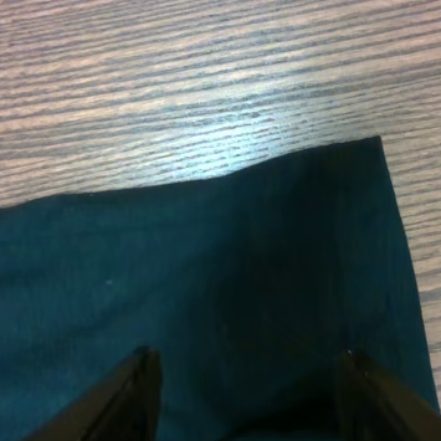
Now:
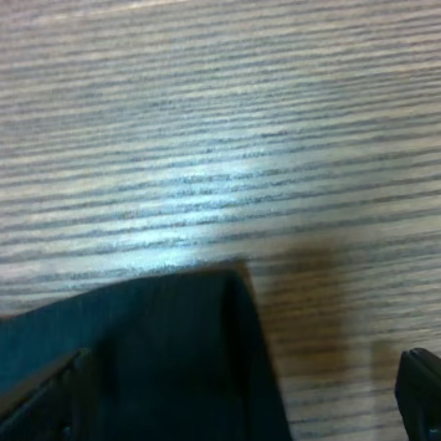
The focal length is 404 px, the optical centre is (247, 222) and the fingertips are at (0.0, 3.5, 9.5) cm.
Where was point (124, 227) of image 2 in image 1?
[221, 69]
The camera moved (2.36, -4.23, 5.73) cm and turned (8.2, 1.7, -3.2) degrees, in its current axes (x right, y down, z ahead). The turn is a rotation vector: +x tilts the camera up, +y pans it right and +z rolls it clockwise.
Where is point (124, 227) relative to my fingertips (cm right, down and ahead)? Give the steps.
Same point in image 1: (221, 69)
Lens distortion: small
Corrected for the turn = (221, 69) rotated by (-8.2, -1.7, 3.2) degrees = (217, 130)
Disparity in y = 130 - 227 = -97 px
Pixels from centre = 130 - 222 = -92 px
Depth = (focal length * move down - pixels from centre * move ahead) / disparity = (404 * (-4.23) - (-92) * 5.73) / (-97) = (-1708.92 - (-527.16)) / (-97) = -1181.76 / (-97) = 12.2 cm
Right of the camera = (x - centre x) * depth / focal length = (124 - 247) * 12.2 / 404 = -3.7 cm
Down from the camera = (y - centre y) * depth / focal length = (227 - 222) * 12.2 / 404 = 0.2 cm
From the fingertips = (right, down, depth) - fingertips = (-3.7, 0.2, 12.2) - (0.0, 3.5, 9.5) = (-3.7, -3.3, 2.7) cm
Between the fingers? no
